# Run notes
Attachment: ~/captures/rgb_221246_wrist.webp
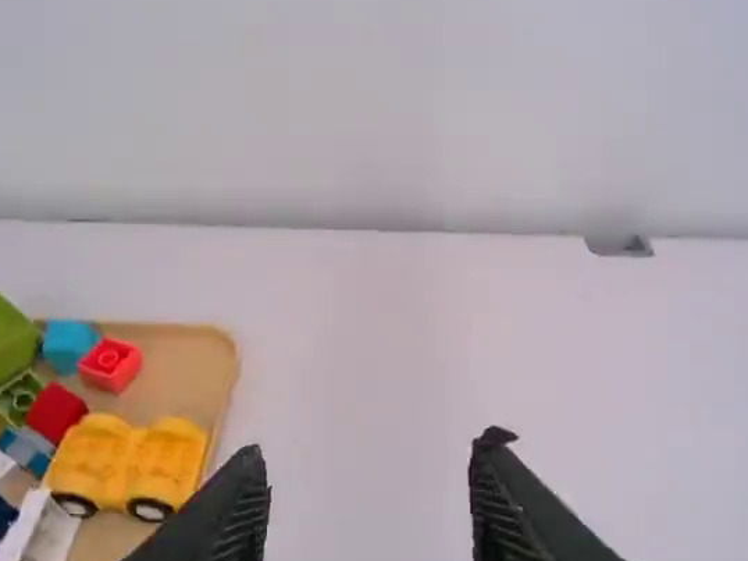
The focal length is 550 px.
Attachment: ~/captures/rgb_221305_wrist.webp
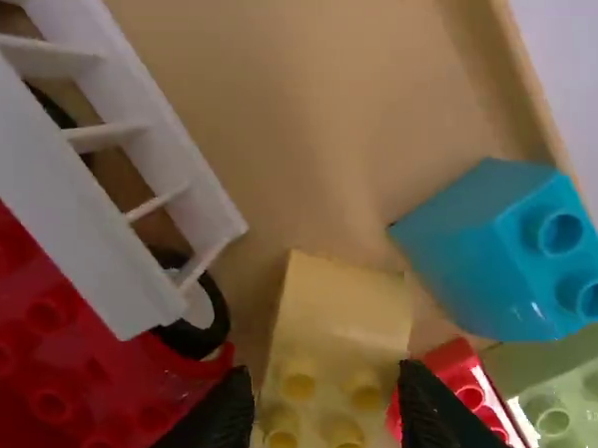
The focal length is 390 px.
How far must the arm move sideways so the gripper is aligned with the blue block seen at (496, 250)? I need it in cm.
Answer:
right by 3.3
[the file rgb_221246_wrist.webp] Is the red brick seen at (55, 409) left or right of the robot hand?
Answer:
left
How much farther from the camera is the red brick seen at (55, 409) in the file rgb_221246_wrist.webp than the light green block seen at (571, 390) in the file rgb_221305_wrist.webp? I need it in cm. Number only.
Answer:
27.2
